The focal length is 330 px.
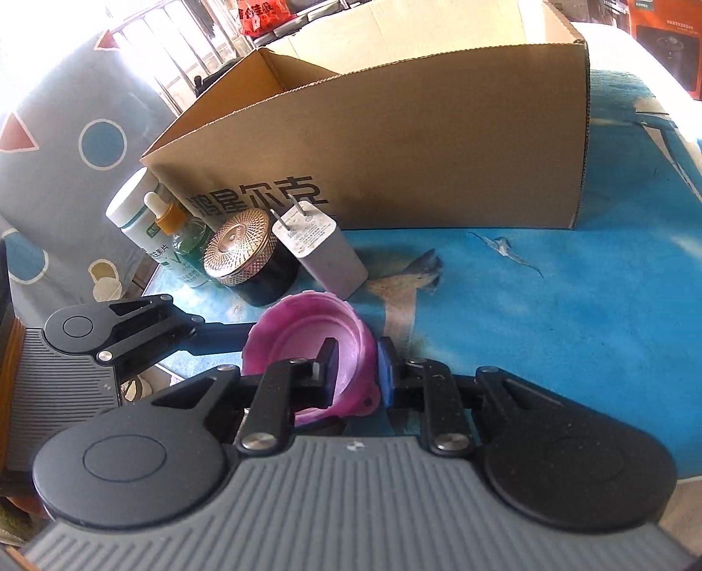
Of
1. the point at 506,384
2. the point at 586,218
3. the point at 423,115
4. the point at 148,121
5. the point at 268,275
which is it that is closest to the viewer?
the point at 506,384

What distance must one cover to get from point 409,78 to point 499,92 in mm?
39

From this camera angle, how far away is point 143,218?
0.706 ft

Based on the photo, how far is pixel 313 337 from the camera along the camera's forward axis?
6.66 inches

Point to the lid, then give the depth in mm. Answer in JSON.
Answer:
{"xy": [303, 338], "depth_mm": 171}

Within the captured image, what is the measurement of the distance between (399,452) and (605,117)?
0.312 m

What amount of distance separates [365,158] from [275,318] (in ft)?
0.326

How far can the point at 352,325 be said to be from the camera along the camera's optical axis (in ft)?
0.519

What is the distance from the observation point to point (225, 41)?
148.1cm

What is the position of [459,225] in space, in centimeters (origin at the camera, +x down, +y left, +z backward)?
(-2.8, -6.6, -20.0)

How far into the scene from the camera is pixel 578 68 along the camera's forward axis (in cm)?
9.0

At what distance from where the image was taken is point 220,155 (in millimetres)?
203

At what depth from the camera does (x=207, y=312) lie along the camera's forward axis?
0.837ft

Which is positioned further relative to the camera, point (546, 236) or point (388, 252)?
point (388, 252)

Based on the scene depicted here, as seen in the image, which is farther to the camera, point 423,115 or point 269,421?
point 423,115

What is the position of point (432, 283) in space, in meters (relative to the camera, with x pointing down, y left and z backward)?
(0.008, -0.045, -0.189)

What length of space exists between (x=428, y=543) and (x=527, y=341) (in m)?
0.137

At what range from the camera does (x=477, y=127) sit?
0.443 feet
